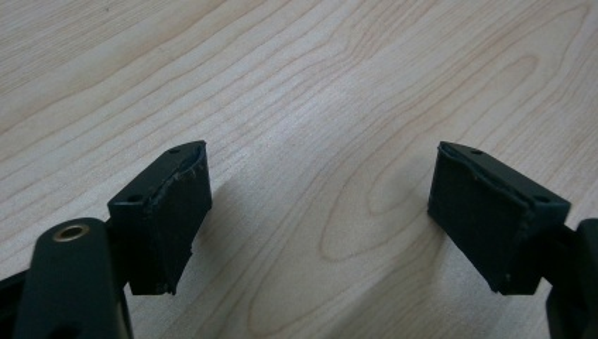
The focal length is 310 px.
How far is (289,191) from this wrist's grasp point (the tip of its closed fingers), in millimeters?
17

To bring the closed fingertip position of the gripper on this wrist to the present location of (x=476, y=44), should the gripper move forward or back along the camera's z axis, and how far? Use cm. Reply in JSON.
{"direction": "forward", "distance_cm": 2.0}

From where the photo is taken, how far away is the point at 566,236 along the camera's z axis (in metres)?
0.059

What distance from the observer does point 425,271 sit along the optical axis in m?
0.092

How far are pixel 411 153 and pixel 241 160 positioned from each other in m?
0.060

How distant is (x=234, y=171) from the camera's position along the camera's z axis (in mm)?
105

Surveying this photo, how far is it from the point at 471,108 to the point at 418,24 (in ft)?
0.156

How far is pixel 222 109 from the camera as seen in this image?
0.383 ft

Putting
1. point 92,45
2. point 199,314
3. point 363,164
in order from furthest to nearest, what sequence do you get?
point 92,45, point 363,164, point 199,314

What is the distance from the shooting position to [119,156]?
0.354ft

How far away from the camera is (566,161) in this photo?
10.9cm

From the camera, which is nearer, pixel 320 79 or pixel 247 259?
pixel 247 259

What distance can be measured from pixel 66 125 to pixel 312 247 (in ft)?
0.333

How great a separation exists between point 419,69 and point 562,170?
2.47 inches

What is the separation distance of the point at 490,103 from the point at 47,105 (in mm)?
172

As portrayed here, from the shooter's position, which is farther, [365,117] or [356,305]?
[365,117]

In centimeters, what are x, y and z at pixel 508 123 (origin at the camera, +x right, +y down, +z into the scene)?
(8.0, -1.7, 11.5)

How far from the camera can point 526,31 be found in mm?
136

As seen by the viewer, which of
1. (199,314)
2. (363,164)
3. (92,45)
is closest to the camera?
(199,314)

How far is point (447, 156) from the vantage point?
8.1cm

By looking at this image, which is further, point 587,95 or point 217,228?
point 587,95

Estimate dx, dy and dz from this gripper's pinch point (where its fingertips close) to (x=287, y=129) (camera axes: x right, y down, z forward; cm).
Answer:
(-1.5, -2.1, 0.0)

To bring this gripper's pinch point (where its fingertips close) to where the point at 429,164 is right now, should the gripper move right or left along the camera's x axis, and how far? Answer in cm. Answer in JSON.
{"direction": "right", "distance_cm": 3.6}

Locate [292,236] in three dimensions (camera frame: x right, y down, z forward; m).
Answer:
(-0.002, 0.021, 0.096)

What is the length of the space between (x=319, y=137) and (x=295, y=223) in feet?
0.109

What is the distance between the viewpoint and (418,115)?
0.116 meters

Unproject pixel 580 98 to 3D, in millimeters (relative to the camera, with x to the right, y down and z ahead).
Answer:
(112, -28, 121)
